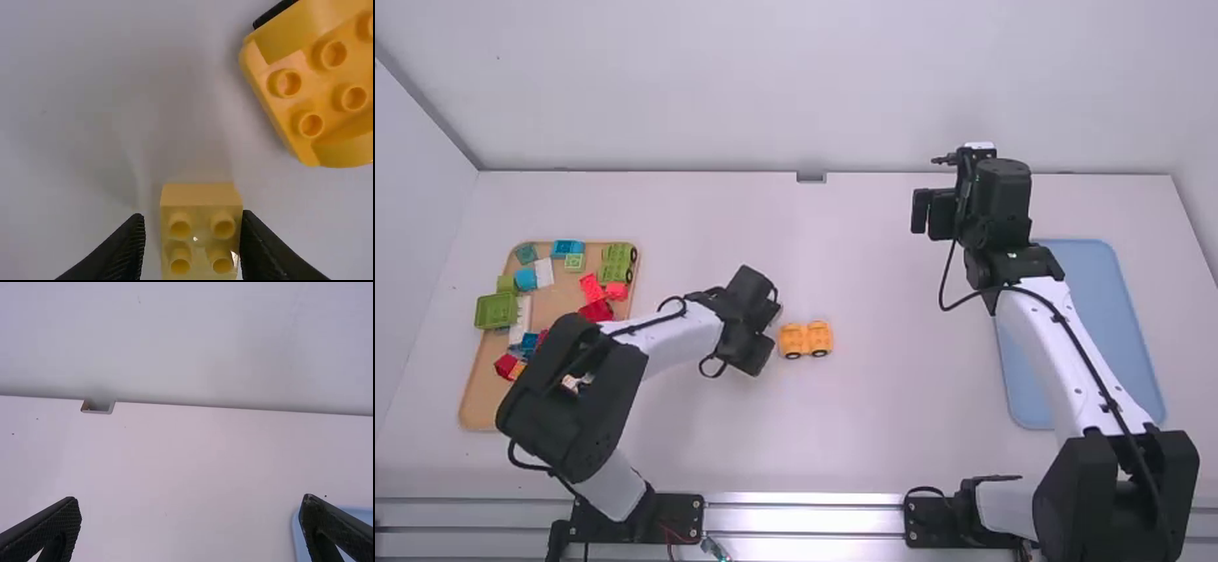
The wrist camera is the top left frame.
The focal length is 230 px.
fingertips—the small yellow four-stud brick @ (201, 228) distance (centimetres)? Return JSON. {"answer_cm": 1.0}
